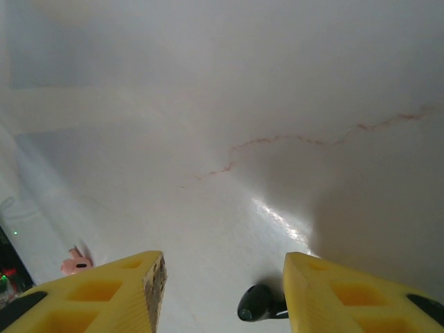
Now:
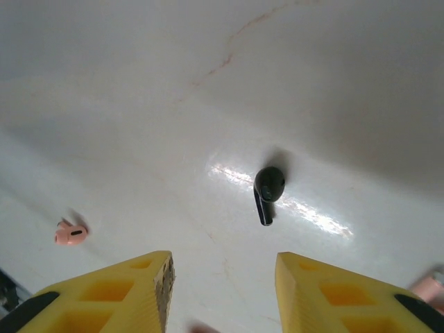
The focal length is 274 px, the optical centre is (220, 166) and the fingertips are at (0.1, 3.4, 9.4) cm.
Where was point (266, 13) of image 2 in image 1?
[267, 137]
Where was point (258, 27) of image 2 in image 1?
[259, 147]
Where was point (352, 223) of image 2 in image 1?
out of view
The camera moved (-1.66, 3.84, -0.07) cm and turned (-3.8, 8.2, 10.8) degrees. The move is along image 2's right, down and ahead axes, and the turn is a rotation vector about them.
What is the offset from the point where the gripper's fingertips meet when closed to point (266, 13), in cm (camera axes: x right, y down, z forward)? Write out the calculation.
Same point in image 1: (267, 137)
Lens distortion: small
Corrected for the turn = (267, 137) rotated by (3.8, -8.2, -10.8) degrees = (220, 114)
Disparity in y = 114 - 13 = 101 px
Pixels from centre = 114 - 166 = -52 px
Depth = (focal length · move down - pixels from centre · move ahead) / disparity = (274 · 3.84 - (-52) · (-0.07)) / 101 = (1052.16 - 3.64) / 101 = 1048.52 / 101 = 10.4 cm
Right of the camera = (x - centre x) · depth / focal length = (266 - 220) · 10.4 / 274 = 1.7 cm
Down from the camera = (y - centre y) · depth / focal length = (13 - 166) · 10.4 / 274 = -5.8 cm
Offset = (right, down, depth) - fingertips = (1.7, -5.8, 10.4) - (0.1, 3.4, 9.4) = (1.6, -9.2, 1.0) cm
Between the fingers? no
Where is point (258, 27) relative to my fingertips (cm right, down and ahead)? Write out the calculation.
Same point in image 1: (259, 147)
Lens distortion: small
Corrected for the turn = (259, 147) rotated by (3.8, -8.2, -10.8) degrees = (214, 126)
Disparity in y = 126 - 27 = 99 px
Pixels from centre = 126 - 166 = -40 px
Depth = (focal length · move down - pixels from centre · move ahead) / disparity = (274 · 3.84 - (-40) · (-0.07)) / 99 = (1052.16 - 2.8) / 99 = 1049.36 / 99 = 10.6 cm
Right of the camera = (x - centre x) · depth / focal length = (258 - 220) · 10.6 / 274 = 1.5 cm
Down from the camera = (y - centre y) · depth / focal length = (27 - 166) · 10.6 / 274 = -5.4 cm
Offset = (right, down, depth) - fingertips = (1.5, -5.4, 10.6) - (0.1, 3.4, 9.4) = (1.4, -8.8, 1.2) cm
Between the fingers? no
